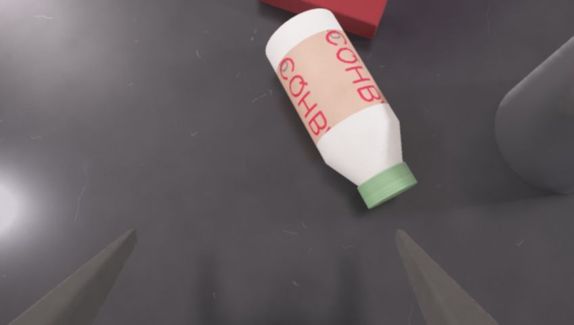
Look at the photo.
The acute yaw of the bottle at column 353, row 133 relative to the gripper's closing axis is 63 degrees.
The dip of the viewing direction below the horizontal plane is 75 degrees.
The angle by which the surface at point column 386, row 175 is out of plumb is 83 degrees.
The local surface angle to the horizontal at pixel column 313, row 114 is 56 degrees.
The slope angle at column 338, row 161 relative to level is 69 degrees.
